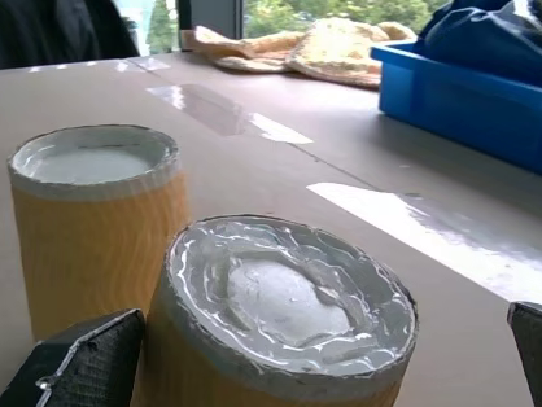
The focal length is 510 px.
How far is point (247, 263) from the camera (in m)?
0.104
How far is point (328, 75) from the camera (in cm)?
58.4
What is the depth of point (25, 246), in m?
0.154
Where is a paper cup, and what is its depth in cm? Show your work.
Location: (99, 195)
Opposite edges: (20, 239), (188, 214)
Size in the image = √((188 − 20)² + (239 − 214)²) = 170 px
Real size ≈ 5.0 cm
Distance from the camera = focal length × real size ÷ size in the image = 510 × 5.0 ÷ 170 = 15.0 cm
